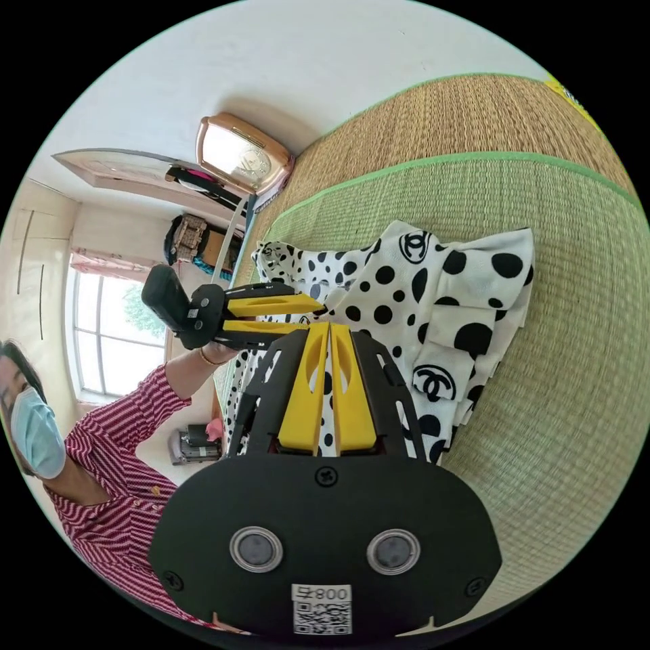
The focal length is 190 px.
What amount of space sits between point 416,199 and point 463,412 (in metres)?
0.21

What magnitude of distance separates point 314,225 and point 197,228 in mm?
1834

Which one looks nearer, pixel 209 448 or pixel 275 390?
pixel 275 390

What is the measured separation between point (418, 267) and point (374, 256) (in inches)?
1.94

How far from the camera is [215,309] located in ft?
0.61

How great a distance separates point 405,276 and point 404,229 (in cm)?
4.9

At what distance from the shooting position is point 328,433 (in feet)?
0.71

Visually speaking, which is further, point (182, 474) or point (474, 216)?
point (182, 474)

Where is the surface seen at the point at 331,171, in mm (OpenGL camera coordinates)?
(11, 327, -313)

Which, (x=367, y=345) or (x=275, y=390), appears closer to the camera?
(x=275, y=390)

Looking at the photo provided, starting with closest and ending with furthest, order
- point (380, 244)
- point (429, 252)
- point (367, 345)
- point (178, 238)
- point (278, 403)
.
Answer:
point (278, 403) → point (367, 345) → point (429, 252) → point (380, 244) → point (178, 238)

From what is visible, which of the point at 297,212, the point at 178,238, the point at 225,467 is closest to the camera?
the point at 225,467

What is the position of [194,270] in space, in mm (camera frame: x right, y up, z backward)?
(-1704, 774, -2053)

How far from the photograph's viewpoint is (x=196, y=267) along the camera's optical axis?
205.8 centimetres

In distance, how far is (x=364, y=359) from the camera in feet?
0.30

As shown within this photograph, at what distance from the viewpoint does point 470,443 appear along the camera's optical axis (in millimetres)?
108

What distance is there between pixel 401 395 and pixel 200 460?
383.9 cm

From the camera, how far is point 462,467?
0.11 m

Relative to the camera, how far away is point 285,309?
188 millimetres

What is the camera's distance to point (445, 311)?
0.417 ft

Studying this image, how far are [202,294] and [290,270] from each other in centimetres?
17.2

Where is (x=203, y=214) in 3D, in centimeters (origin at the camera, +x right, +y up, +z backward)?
(-113.4, 107.1, -134.8)

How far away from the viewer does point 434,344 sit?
0.14 meters
